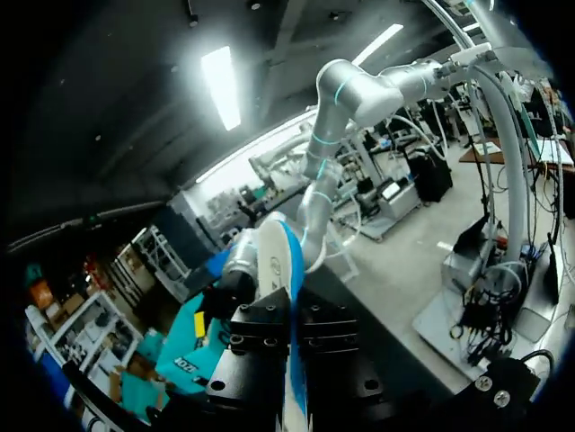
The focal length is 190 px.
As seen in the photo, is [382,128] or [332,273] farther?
[382,128]

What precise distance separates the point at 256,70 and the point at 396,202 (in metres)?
2.761

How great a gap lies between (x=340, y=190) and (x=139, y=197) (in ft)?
14.243

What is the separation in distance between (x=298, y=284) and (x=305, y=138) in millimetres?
1344

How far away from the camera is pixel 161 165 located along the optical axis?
3.219 m

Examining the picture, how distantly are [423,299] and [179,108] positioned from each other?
3550 millimetres

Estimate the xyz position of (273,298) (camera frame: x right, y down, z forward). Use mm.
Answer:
(-10, 41, 94)

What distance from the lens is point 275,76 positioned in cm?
265.3

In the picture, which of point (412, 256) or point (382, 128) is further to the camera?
point (382, 128)

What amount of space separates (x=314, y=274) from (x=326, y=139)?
1.556 feet

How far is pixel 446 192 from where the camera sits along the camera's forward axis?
1648 mm

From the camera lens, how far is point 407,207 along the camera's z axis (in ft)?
5.762

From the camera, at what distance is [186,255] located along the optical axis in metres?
1.860

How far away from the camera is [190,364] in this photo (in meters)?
0.354

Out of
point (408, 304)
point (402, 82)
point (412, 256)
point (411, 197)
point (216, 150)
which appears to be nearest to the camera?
point (402, 82)

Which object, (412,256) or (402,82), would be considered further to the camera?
(412,256)

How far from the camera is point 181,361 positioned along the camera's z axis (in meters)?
0.347

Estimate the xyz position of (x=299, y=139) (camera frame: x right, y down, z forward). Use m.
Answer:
(0.050, -0.595, 1.290)

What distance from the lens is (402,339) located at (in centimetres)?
78.2

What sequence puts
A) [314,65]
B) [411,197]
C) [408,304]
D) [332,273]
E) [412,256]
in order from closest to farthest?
1. [332,273]
2. [408,304]
3. [412,256]
4. [411,197]
5. [314,65]

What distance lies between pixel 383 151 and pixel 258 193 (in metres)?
3.185

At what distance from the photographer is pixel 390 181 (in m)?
1.772

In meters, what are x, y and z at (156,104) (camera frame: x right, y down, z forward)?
(-1.821, -1.556, 1.690)
